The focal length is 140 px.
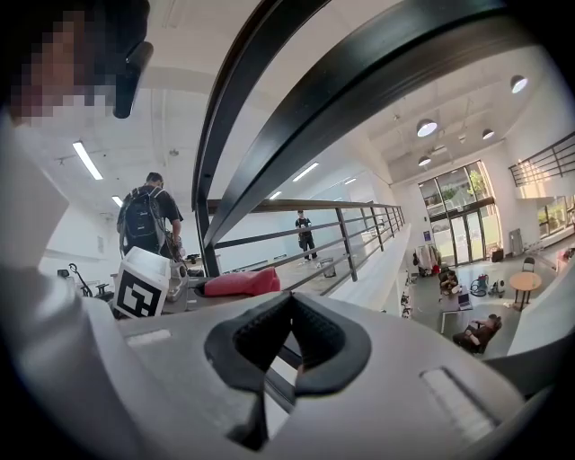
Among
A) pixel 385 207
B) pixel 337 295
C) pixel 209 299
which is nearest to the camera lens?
pixel 209 299

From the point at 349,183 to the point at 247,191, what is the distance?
5.064 metres

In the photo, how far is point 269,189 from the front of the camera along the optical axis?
124 millimetres

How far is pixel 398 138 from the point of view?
338.2 cm

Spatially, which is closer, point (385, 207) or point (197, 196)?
point (197, 196)

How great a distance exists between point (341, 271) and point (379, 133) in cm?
417.5

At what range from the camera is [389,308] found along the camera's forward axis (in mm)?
1875

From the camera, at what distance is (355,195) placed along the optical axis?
4355mm

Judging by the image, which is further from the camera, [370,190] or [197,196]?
[370,190]

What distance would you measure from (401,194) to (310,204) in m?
6.523

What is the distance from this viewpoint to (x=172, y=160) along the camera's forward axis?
7.065ft

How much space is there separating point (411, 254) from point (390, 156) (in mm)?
4483

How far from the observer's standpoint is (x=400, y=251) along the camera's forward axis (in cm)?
228.2

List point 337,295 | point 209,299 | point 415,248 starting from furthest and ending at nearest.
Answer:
point 415,248 > point 337,295 > point 209,299

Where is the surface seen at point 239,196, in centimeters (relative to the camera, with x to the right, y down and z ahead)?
(-5.4, -3.1, 13.2)

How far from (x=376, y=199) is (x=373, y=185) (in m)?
0.454

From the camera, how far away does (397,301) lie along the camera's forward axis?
178.3 centimetres

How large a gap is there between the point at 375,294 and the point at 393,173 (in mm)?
6423

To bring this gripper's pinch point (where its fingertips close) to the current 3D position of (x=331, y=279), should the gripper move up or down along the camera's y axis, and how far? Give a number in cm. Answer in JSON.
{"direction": "down", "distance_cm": 74.1}

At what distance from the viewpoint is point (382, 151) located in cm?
418.2

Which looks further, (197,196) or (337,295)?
(337,295)

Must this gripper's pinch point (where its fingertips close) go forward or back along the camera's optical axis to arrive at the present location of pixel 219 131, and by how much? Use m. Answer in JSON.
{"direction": "forward", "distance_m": 0.105}

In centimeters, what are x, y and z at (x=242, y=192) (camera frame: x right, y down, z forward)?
(-4.8, -3.3, 12.5)

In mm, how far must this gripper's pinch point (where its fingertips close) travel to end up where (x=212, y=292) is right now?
141

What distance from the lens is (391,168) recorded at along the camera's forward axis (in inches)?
203.67

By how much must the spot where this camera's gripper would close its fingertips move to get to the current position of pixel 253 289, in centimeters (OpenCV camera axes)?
(-5.3, 4.6, 9.1)

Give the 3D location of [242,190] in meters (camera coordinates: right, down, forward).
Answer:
(-0.048, -0.036, 0.124)
